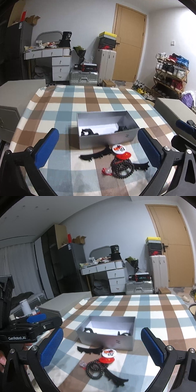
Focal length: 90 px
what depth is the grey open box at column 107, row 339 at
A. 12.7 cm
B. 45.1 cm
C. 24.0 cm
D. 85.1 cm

C

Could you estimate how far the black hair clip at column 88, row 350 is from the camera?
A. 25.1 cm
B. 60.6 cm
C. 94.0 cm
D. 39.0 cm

A

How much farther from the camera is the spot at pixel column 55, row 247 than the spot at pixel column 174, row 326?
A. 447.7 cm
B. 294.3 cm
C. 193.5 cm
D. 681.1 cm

C

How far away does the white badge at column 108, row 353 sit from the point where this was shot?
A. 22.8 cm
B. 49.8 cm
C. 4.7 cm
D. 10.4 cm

A

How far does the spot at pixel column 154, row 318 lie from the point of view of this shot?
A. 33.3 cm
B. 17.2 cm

A

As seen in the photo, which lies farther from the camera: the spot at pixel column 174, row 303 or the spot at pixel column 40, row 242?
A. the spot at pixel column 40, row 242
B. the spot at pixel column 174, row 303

A

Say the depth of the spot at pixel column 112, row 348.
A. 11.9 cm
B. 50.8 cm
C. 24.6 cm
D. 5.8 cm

C

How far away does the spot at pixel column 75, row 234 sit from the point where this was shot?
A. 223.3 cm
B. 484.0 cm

A

